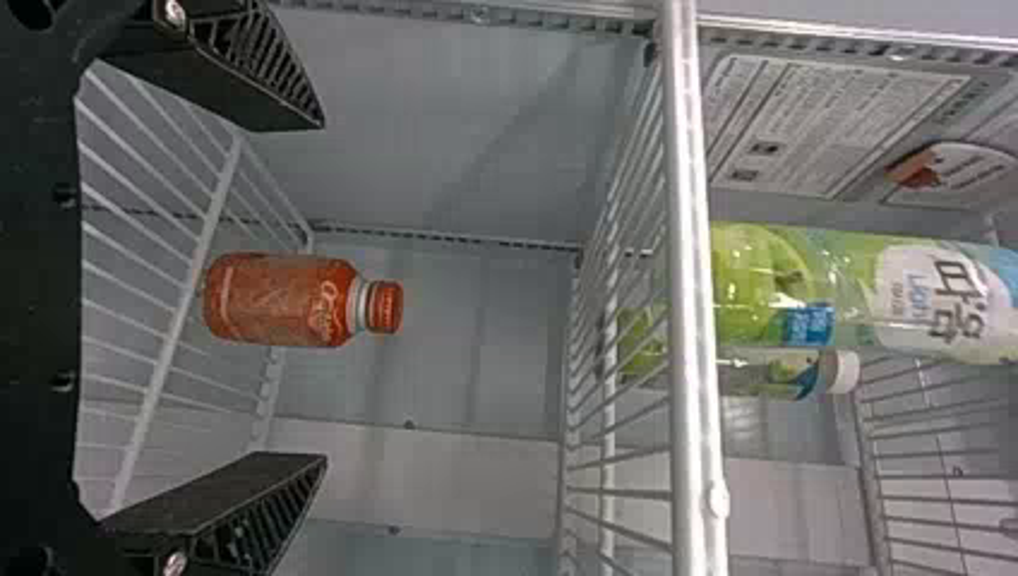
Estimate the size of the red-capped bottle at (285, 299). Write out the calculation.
Physical span: about 13.0 cm
Endpoints: (204, 294), (400, 308)
Span in pixels = sqrt((400 - 204)^2 + (308 - 294)^2) = 196 px
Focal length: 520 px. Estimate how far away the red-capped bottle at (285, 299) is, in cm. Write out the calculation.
Depth = focal length * physical span / span in pixels = 520 * 13.0 / 196 = 34.5 cm
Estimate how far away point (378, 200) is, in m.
0.475
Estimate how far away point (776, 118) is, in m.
0.334
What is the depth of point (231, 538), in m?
0.137
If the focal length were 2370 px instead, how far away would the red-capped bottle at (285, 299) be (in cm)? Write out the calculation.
Depth = focal length * physical span / span in pixels = 2370 * 13.0 / 196 = 157.2 cm
